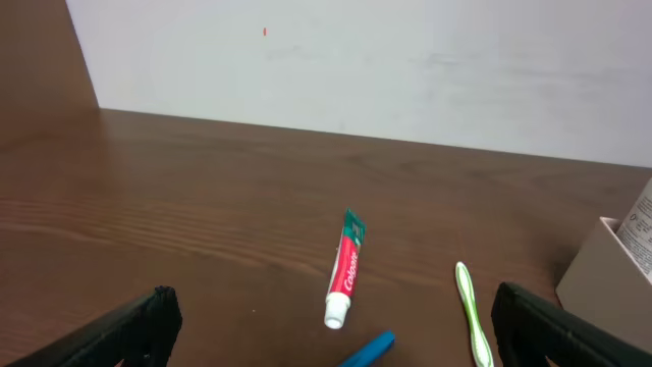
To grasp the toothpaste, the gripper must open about 0.9 inches.
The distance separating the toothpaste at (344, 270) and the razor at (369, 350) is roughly 2.9 inches.
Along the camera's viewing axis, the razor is 9.7 inches out.
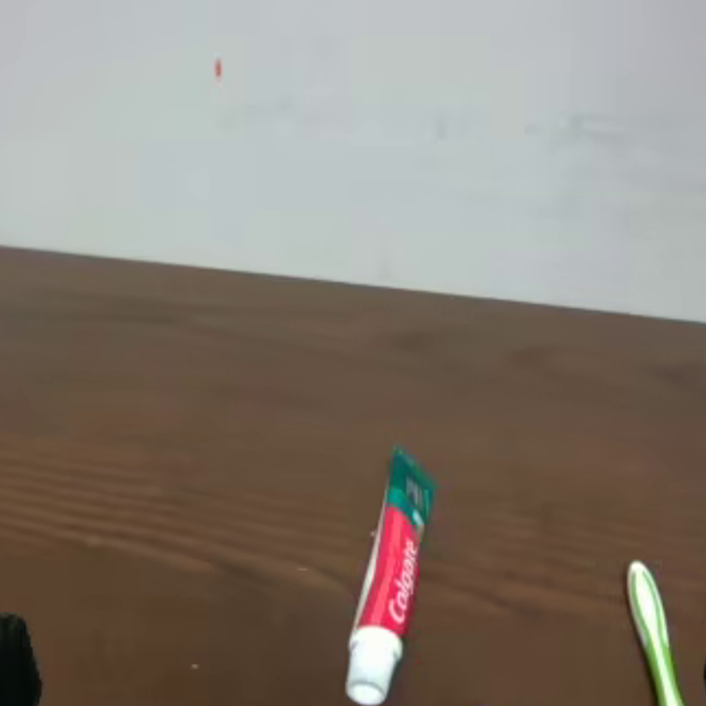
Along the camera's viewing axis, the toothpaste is 12.0 inches out.
